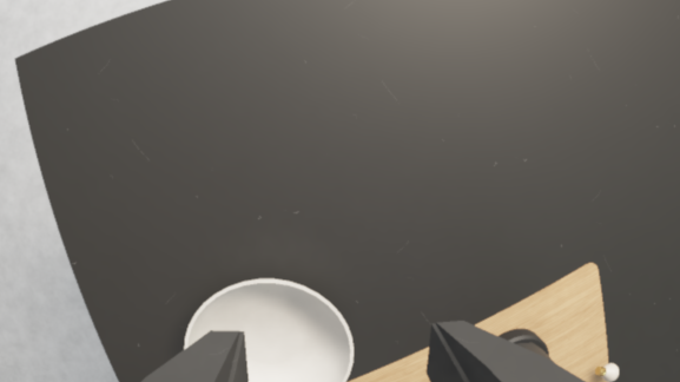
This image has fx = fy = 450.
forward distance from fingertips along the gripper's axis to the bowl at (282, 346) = 11.6 inches
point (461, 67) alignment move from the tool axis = right 5.6 inches, up 4.1 inches
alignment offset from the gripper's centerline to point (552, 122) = right 9.7 inches, up 2.3 inches
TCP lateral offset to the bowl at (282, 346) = left 1.1 inches
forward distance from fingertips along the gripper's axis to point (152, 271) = 11.6 inches
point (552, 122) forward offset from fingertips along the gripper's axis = 12.1 inches
